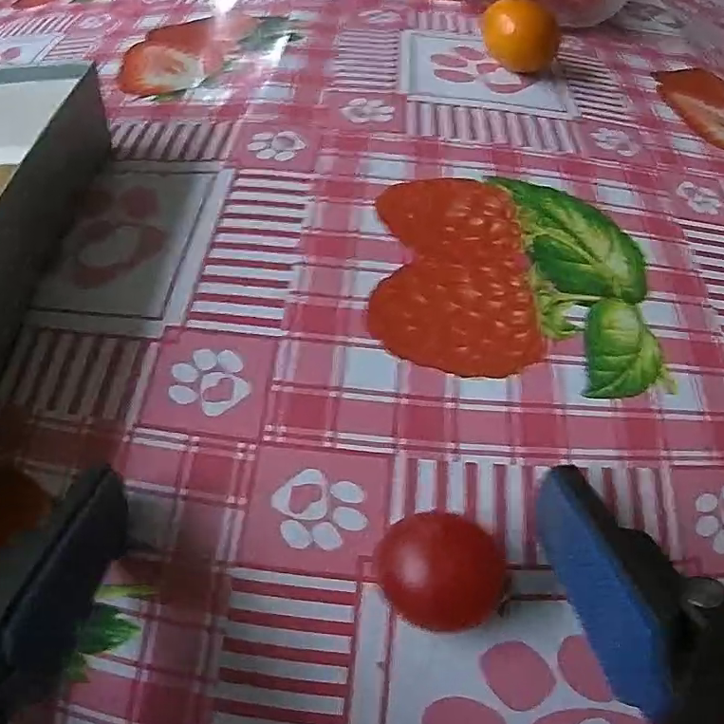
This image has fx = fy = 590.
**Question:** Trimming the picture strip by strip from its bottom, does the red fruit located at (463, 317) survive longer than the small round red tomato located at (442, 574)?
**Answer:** yes

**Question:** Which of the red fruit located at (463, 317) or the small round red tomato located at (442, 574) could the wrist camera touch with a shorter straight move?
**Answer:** the small round red tomato

